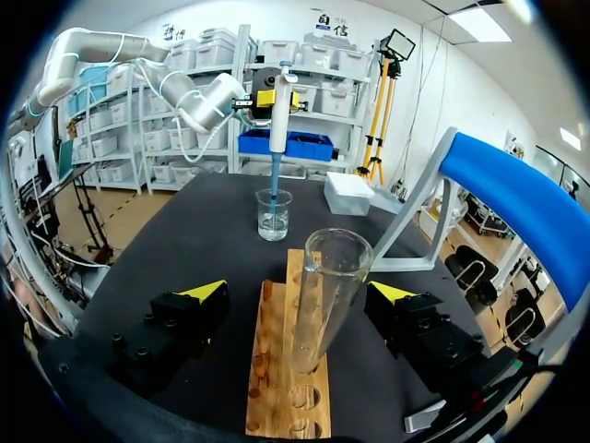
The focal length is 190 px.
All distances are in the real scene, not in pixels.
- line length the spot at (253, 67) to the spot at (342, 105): 0.8 m.
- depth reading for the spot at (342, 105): 1.4 m.
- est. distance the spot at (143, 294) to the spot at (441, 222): 0.5 m.
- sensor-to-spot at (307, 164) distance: 2.1 m.
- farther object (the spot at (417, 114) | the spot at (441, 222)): The spot at (417, 114).
